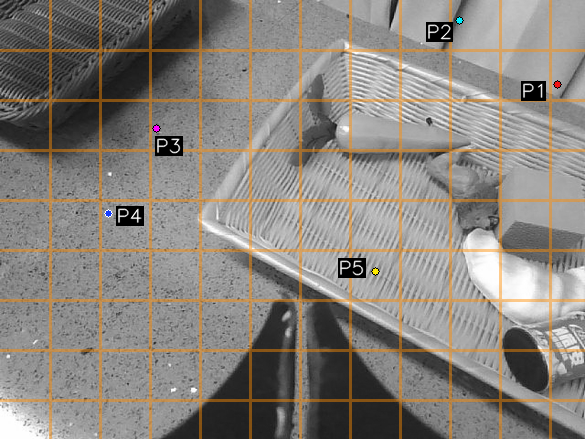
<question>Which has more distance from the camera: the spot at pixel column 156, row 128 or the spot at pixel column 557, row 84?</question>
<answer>The spot at pixel column 557, row 84.</answer>
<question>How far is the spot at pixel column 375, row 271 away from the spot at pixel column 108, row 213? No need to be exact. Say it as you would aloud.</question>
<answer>Twenty-six centimetres.</answer>
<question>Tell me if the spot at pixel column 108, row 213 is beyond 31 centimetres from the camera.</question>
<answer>Yes.</answer>
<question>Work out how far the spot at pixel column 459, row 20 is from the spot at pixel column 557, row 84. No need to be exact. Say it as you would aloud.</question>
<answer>Fifteen centimetres.</answer>
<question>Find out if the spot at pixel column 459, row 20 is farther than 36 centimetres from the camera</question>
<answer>Yes.</answer>
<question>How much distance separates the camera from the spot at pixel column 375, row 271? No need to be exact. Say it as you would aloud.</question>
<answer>Forty centimetres.</answer>
